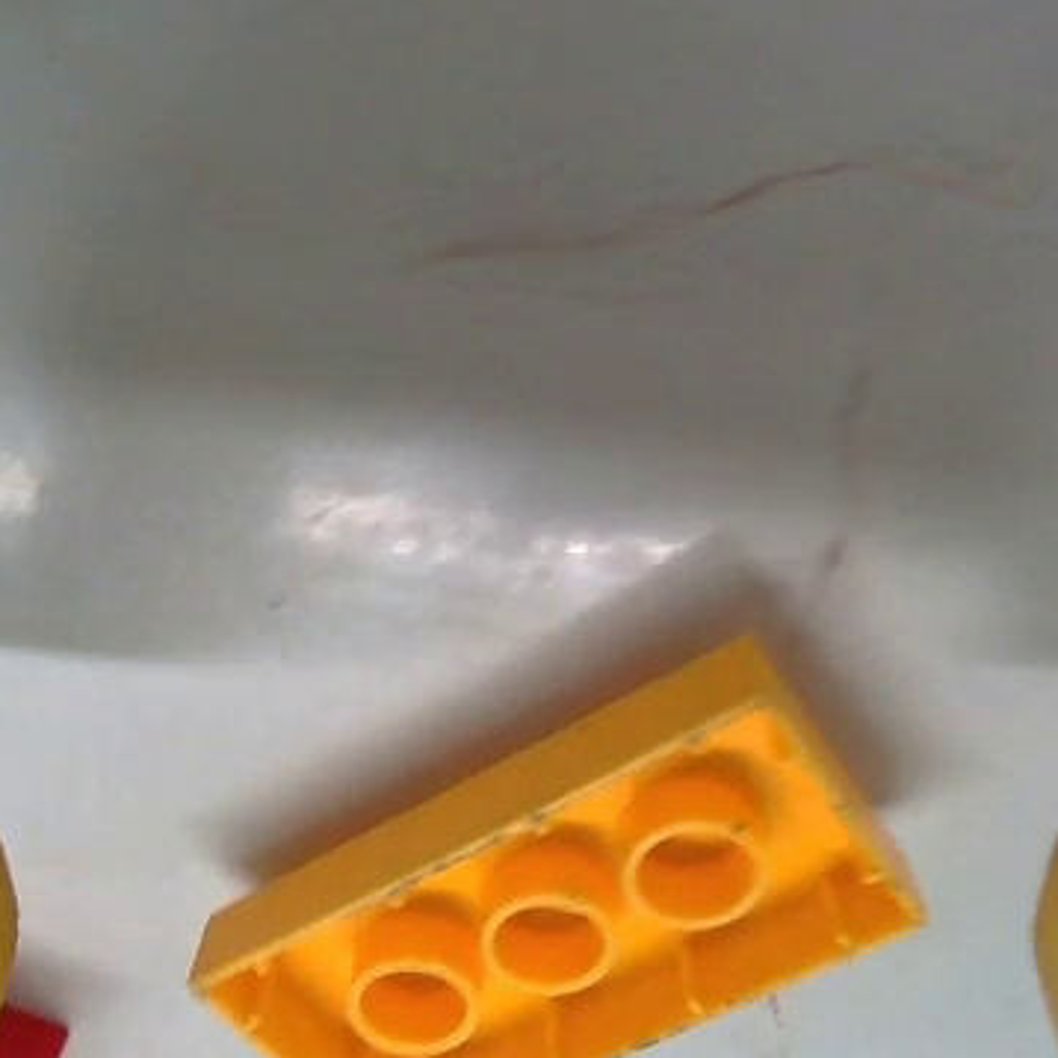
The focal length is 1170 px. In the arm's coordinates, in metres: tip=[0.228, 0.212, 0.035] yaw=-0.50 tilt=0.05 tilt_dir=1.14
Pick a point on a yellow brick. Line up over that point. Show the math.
Yellow brick: pixel (678, 855)
Going straight down, the gripper lands at: (528, 786)
Offset right in the picture: about 0.014 m
Offset up in the picture: about -0.009 m
Picture right, in the arm's axes = (cos(yaw), sin(yaw)) = (cos(-0.50), sin(-0.50)) = (0.878, -0.479)
Picture up, in the arm's axes = (-sin(yaw), cos(yaw)) = (0.479, 0.878)
Move = offset right * picture right + offset up * picture up = 0.014 * (0.878, -0.479) + (-0.009) * (0.479, 0.878) = (0.008, -0.015) m
Goal = tip + move = (0.228, 0.212) + (0.008, -0.015) = (0.236, 0.197) m
Length of the move = sqrt(0.008^2 + (-0.015)^2) = 0.017 m
Lined up already (within 0.02 m)? 0.017 < 0.02, so yes
